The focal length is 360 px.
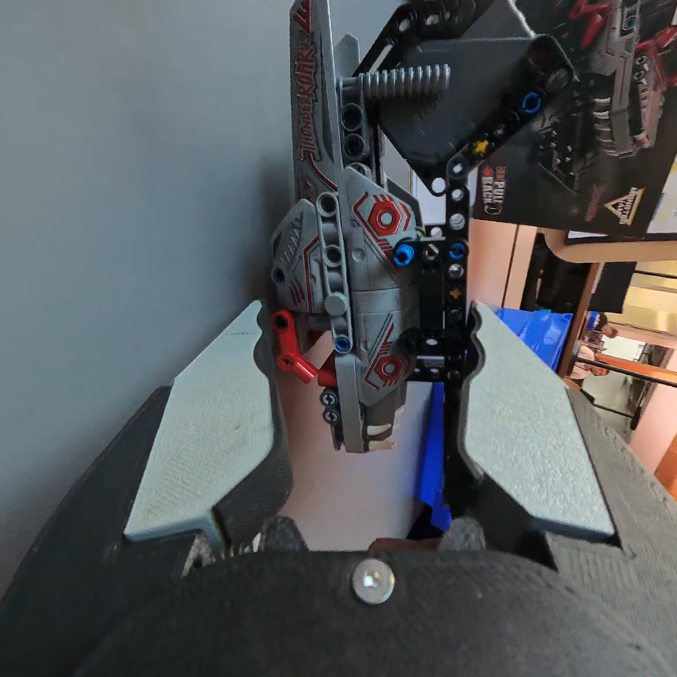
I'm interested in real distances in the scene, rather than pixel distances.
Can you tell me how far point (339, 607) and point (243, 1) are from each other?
160 mm

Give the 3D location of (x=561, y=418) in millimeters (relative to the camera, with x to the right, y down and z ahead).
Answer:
(51, 18, 77)

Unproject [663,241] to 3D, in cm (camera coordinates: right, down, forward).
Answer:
(38.6, -11.5, 38.6)

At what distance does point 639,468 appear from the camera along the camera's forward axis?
65mm

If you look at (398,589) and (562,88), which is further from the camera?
(562,88)

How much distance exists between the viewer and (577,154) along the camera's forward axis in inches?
10.25

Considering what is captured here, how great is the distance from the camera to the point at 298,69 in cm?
10.6

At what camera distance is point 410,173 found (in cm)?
22.3

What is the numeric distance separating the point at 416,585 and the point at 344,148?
4.40 inches

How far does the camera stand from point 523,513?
60 millimetres

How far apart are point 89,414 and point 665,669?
0.452 ft

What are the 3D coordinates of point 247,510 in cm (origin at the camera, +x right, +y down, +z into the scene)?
(-1.6, 3.2, 6.8)

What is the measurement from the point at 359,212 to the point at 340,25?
0.097m

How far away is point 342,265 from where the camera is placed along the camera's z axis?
116mm

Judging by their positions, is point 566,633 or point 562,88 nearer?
point 566,633

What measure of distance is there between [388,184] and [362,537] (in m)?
0.321

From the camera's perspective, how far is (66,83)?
9.0 cm

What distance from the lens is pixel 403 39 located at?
0.100 metres

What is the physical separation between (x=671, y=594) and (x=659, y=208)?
1.580ft

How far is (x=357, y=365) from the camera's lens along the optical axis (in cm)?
13.1
